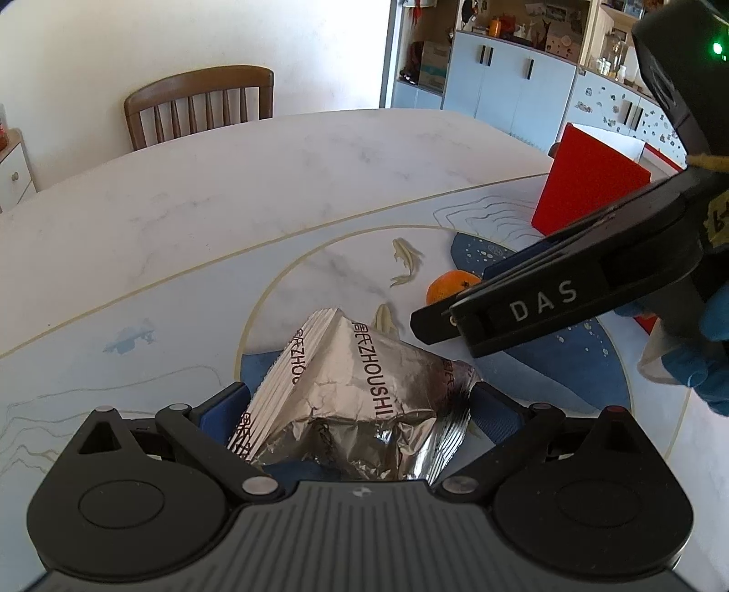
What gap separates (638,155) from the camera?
0.332 meters

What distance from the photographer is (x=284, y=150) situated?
35.5 cm

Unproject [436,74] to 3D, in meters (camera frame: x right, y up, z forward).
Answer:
(0.524, 1.731, 2.117)

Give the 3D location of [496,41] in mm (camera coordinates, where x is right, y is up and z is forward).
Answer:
(845, 1708, 1610)

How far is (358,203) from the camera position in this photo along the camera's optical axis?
28.4 centimetres

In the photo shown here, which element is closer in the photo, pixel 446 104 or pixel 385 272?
pixel 385 272

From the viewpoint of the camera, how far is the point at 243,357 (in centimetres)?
16.9

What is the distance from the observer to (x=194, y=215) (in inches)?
10.01

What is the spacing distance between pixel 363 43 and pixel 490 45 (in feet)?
4.451

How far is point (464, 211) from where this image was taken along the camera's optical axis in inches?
11.62

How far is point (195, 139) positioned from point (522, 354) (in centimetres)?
44.6

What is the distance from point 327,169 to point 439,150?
0.537 ft

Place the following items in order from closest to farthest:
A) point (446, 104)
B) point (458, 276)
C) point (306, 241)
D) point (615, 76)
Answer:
1. point (458, 276)
2. point (306, 241)
3. point (615, 76)
4. point (446, 104)

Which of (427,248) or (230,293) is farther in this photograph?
(427,248)

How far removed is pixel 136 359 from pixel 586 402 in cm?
26.3

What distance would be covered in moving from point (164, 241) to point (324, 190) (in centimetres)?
14.8

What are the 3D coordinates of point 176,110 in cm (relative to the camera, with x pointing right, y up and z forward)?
(-54.4, 54.8, 74.1)

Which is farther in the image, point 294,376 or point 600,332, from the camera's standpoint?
point 600,332

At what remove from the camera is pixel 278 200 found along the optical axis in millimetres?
279

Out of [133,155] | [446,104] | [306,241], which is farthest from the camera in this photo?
[446,104]

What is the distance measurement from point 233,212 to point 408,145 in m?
0.251

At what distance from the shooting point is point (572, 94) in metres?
1.422

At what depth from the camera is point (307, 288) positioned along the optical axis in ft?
0.683
